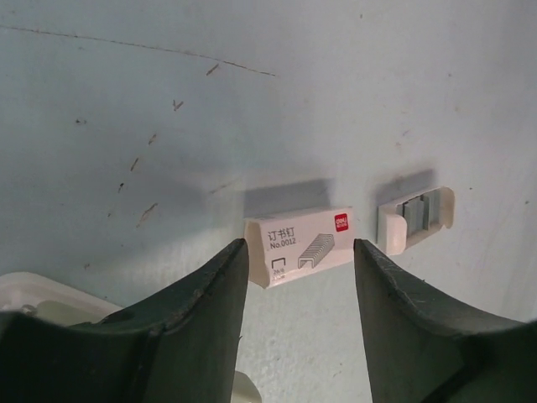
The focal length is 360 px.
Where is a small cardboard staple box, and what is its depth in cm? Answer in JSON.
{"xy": [300, 241], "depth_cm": 16.4}
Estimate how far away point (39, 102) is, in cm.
10.8
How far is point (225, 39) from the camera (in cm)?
13.6
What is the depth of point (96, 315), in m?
0.124
